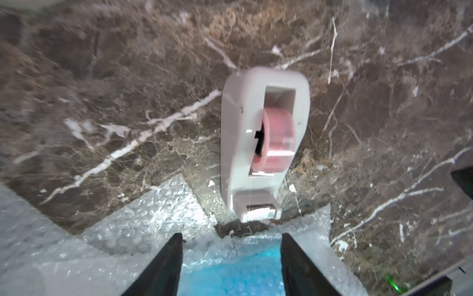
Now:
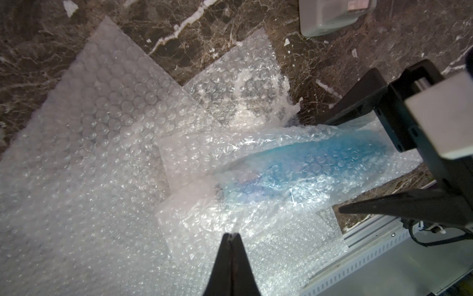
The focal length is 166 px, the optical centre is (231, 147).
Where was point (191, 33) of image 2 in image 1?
[96, 181]
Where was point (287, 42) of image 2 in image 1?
[212, 183]
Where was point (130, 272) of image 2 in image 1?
out of view
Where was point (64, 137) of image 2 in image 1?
out of view
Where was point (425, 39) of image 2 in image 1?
[371, 172]
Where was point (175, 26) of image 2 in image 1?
[76, 176]
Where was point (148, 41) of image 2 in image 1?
[43, 191]
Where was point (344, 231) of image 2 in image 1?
out of view
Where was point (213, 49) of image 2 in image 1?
[122, 194]
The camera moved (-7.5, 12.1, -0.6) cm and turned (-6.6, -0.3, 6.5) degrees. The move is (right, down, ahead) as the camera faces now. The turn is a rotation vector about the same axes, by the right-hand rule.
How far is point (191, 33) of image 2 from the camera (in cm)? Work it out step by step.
Match in image 1: (96, 181)
Lens distortion: small, but non-square pixels can throw off triangulation
Depth ≈ 15.0 cm
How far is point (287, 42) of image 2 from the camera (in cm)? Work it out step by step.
Match in image 1: (212, 183)
Lens distortion: small, but non-square pixels can throw off triangulation
Depth ≈ 17.6 cm
